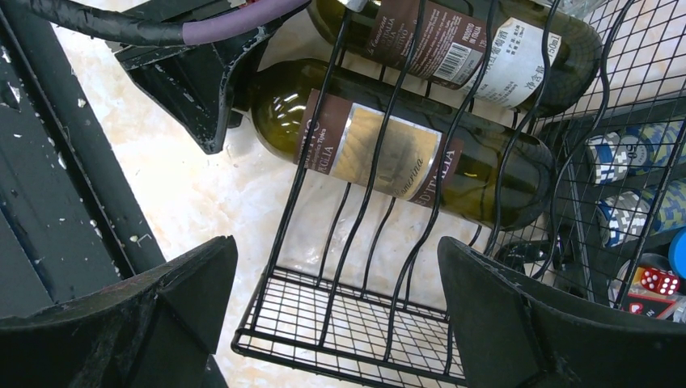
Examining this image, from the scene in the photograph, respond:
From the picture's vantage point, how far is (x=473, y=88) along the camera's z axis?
0.795 feet

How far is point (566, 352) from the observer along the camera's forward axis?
0.063 metres

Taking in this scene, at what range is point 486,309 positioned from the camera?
0.099 metres

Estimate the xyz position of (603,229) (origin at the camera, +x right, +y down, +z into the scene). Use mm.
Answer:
(211, 27, 281)

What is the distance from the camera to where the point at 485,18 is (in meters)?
0.228

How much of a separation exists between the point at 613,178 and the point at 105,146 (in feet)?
1.402

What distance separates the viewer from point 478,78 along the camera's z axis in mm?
244

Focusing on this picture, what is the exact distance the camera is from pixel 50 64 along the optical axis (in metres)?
0.295

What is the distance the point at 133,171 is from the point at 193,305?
0.248 meters

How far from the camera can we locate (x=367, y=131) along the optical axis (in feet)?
0.724

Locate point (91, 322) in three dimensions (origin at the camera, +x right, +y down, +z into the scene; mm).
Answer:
(-47, 23, 64)

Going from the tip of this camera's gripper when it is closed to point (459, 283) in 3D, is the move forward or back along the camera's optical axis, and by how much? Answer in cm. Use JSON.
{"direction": "back", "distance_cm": 2.8}

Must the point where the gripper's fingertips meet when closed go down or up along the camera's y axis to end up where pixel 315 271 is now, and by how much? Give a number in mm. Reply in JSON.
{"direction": "down", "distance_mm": 49}

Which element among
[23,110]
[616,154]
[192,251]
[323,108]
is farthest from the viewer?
[23,110]

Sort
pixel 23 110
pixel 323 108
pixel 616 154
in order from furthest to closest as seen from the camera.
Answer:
1. pixel 23 110
2. pixel 616 154
3. pixel 323 108

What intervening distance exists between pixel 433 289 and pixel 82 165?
34.3cm

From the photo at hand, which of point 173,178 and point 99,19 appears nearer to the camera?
point 99,19

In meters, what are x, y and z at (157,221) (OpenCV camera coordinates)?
(-0.166, 0.022, 0.311)

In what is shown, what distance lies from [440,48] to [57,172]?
33.0cm

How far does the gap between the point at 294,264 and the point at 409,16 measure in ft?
0.736

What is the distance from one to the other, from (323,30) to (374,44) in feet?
0.134

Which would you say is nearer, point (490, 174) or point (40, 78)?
point (490, 174)

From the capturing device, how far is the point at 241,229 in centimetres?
31.8

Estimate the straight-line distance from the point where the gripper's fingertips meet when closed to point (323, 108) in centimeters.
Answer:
10.1

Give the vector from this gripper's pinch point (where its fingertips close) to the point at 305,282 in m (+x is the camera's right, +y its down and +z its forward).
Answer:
(-0.032, 0.060, 0.178)

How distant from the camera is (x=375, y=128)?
22.1cm

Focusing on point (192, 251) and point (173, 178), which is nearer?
point (192, 251)
